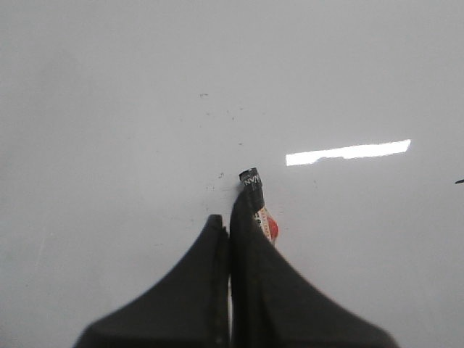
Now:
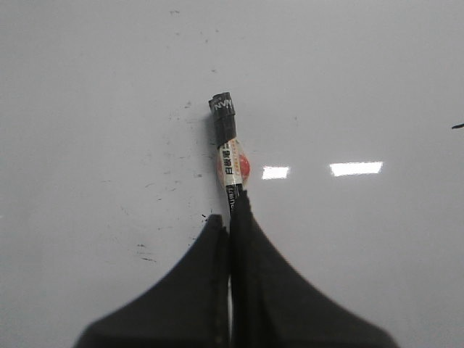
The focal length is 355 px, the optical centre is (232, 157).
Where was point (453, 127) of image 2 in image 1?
[456, 183]
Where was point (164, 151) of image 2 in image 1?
[204, 216]
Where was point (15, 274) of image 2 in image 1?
hidden
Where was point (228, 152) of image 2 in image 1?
[259, 221]
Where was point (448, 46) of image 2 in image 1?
[449, 108]
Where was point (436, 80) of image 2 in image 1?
[438, 140]
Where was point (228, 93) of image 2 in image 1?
[255, 169]
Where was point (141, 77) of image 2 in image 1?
[179, 153]
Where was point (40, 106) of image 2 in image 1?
[99, 184]
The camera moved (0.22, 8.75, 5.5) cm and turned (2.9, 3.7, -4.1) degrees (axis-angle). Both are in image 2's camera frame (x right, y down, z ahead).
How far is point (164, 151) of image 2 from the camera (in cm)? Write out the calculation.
Match in image 1: (204, 216)
Lens distortion: small
Without the rotation = (204, 216) rotated by (-2.9, -3.7, 4.1) degrees = (176, 232)
Disparity in y = 232 - 151 = 81 px
Pixels from centre = 232 - 157 = 75 px
Depth = (focal length × move down - pixels from centre × move ahead) / disparity = (355 × 8.75 - 75 × 5.5) / 81 = (3106.25 - 412.5) / 81 = 2693.75 / 81 = 33.3 cm
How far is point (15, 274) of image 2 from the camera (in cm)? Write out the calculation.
Match in image 1: hidden, so can't triangulate
Estimated depth ≈ 32.4 cm
